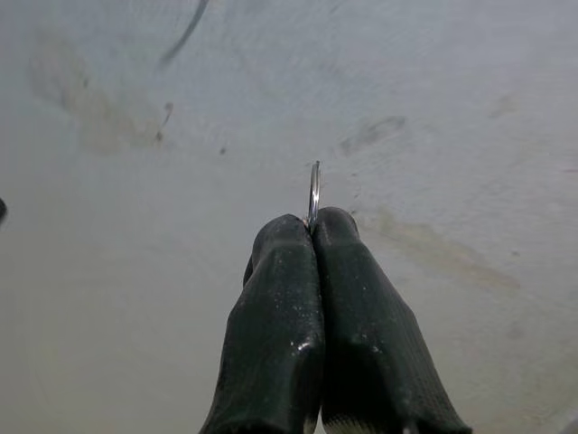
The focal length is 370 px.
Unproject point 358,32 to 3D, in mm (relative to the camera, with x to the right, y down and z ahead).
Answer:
(47, -118, 244)

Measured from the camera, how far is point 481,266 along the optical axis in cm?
31.0

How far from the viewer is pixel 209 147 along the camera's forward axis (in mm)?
297

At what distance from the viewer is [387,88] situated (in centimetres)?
25.8

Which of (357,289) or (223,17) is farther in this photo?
(223,17)

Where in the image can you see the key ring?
(313, 192)

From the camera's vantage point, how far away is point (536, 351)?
1.097 feet

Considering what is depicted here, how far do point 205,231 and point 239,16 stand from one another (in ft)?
0.58

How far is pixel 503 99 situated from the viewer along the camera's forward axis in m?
0.25

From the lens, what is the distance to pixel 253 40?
25.5cm

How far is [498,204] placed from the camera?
11.20 inches

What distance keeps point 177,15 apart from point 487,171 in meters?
0.25

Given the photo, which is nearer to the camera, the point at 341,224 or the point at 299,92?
the point at 341,224

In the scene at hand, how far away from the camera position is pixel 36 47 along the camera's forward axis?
0.924 ft

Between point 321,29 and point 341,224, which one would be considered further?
point 321,29

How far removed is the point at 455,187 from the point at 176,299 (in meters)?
0.28

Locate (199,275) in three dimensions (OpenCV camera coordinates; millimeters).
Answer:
(-86, 63, 355)

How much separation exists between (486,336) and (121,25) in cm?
40.0
